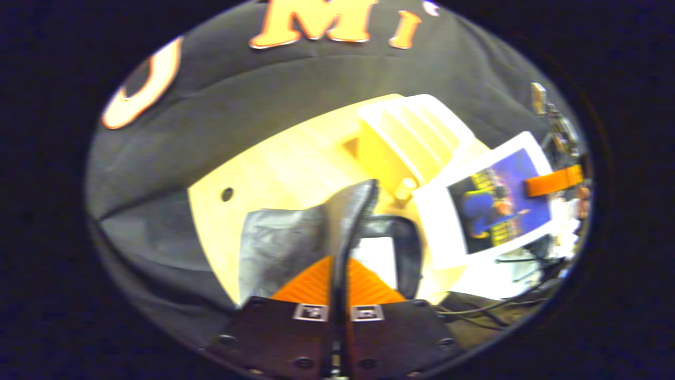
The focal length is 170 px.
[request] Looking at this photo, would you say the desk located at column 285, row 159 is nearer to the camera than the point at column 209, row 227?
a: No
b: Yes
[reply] a
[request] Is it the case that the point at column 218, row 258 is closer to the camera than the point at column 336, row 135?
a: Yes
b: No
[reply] a
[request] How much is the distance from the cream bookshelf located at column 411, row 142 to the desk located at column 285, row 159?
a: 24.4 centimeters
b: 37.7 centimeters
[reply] b
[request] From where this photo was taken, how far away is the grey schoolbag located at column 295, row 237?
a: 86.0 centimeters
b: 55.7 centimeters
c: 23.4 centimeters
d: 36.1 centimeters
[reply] d
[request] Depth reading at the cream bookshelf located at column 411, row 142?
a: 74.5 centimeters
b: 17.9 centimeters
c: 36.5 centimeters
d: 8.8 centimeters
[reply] c
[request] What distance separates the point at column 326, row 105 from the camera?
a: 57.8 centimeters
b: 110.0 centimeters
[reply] a
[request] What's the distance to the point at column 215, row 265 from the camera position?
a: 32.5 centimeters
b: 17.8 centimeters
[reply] a
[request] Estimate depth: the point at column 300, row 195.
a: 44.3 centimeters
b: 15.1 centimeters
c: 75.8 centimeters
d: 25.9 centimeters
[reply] a
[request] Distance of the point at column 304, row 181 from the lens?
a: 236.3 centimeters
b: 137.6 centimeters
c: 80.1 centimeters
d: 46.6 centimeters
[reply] d
